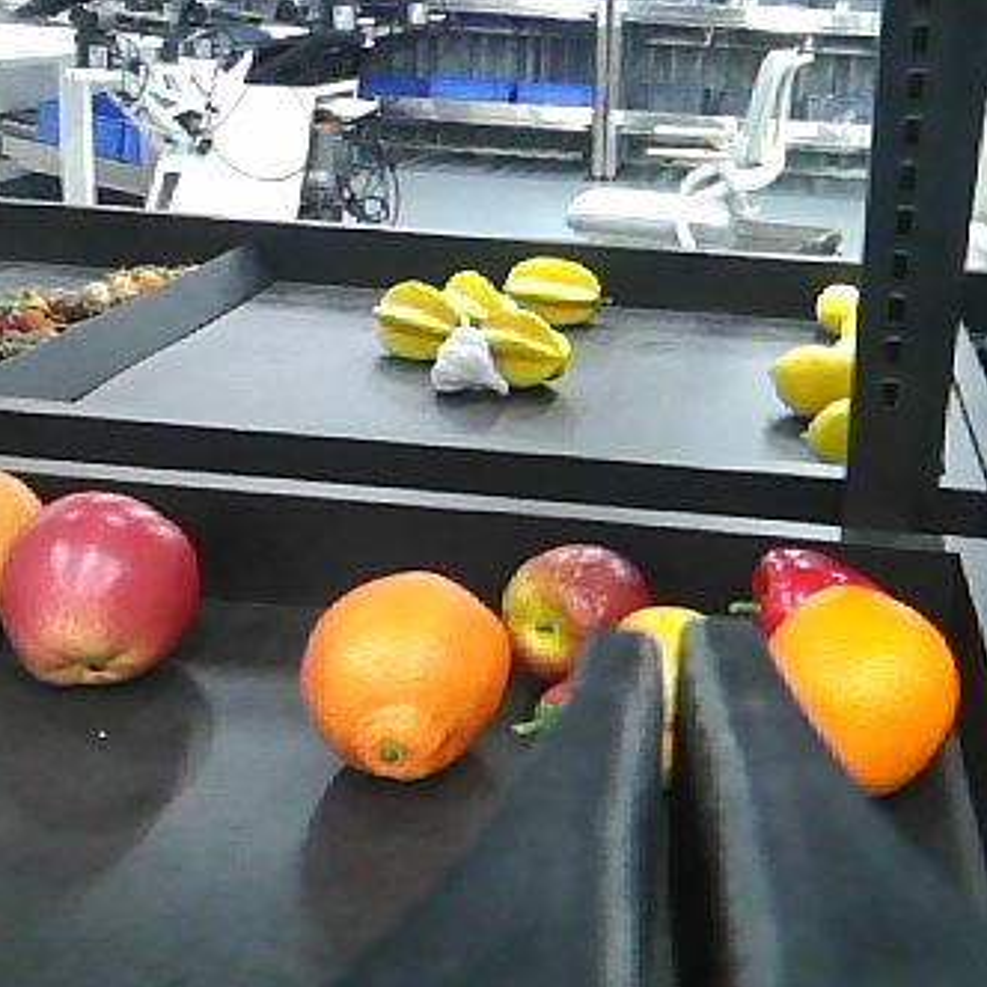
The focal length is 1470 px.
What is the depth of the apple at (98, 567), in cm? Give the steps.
Physical size ~ 9.6 cm
Edges: (98, 492), (98, 685)
Size in the image = 685 - 492 = 193 px
Distance = focal length * physical size / size in the image = 1470 * 9.6 / 193 = 73.1 cm
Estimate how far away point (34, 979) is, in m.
0.541
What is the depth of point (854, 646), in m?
0.673
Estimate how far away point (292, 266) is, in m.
1.667
